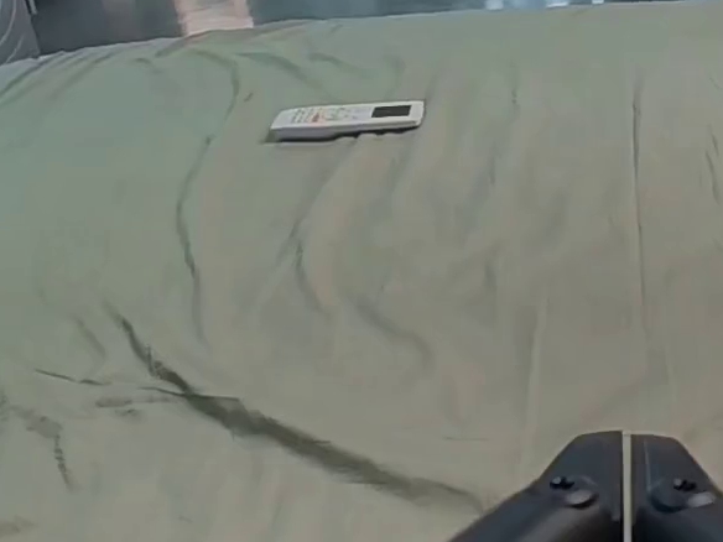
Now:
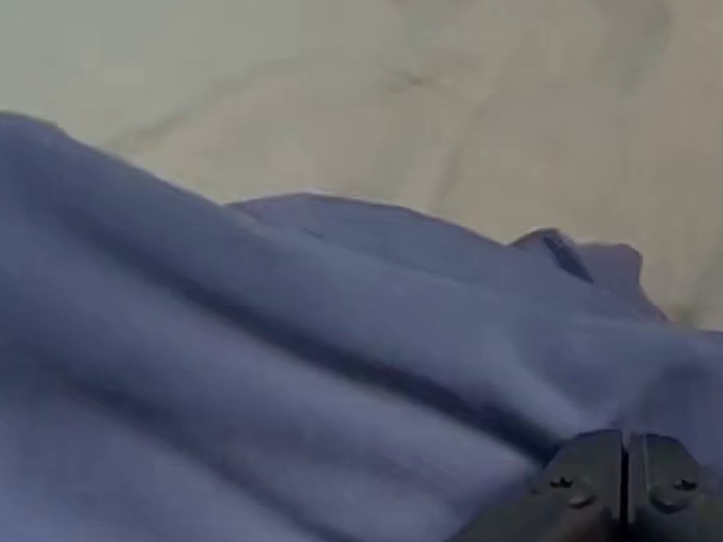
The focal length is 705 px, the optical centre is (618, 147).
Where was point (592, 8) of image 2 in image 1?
[169, 511]
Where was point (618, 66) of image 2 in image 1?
out of view
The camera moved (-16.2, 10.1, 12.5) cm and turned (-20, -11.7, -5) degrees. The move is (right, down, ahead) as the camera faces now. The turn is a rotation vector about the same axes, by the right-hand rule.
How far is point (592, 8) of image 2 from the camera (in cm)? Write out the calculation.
In image 1: (169, 511)
Lens distortion: too large to triangulate
Estimated depth ~ 23.7 cm
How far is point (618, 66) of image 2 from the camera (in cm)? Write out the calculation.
In image 1: out of view, so can't triangulate
Estimated depth ~ 21.5 cm
